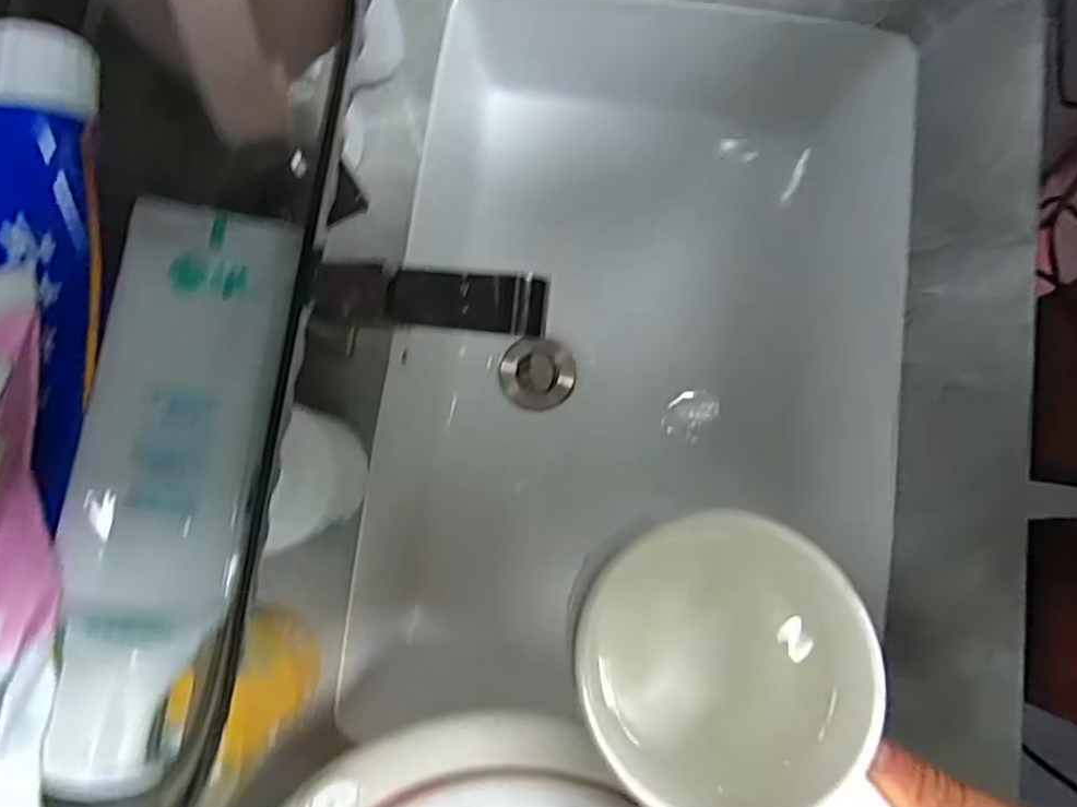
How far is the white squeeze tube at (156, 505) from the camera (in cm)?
17.9
